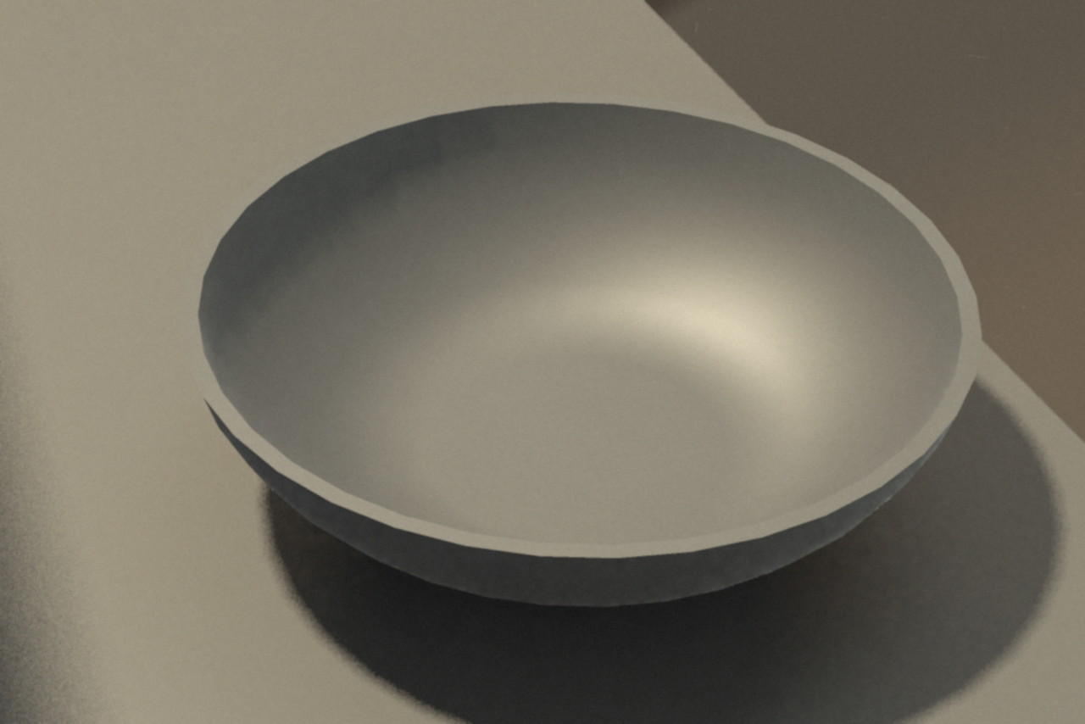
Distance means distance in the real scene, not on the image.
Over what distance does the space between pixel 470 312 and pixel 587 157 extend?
0.034 metres

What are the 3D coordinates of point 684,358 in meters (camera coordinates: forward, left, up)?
(0.610, -0.023, 0.001)

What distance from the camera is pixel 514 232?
622mm

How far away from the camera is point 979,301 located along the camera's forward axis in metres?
2.192

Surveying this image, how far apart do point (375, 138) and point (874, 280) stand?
0.086 meters

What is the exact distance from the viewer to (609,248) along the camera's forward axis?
0.623m

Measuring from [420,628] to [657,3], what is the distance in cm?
192.5

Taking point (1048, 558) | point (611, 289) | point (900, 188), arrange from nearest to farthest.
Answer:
1. point (1048, 558)
2. point (611, 289)
3. point (900, 188)

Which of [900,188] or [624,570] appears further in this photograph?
[900,188]

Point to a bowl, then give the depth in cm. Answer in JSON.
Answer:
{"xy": [579, 343], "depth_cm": 61.3}

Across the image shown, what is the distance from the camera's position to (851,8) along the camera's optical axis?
8.084ft

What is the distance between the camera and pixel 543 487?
581mm

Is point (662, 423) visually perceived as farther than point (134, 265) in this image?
No

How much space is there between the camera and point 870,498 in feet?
1.770

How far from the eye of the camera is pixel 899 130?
2.342 meters

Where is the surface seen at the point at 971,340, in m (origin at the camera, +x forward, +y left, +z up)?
(0.569, -0.066, 0.003)

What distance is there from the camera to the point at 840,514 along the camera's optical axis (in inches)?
21.13

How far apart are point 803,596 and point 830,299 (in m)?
0.060
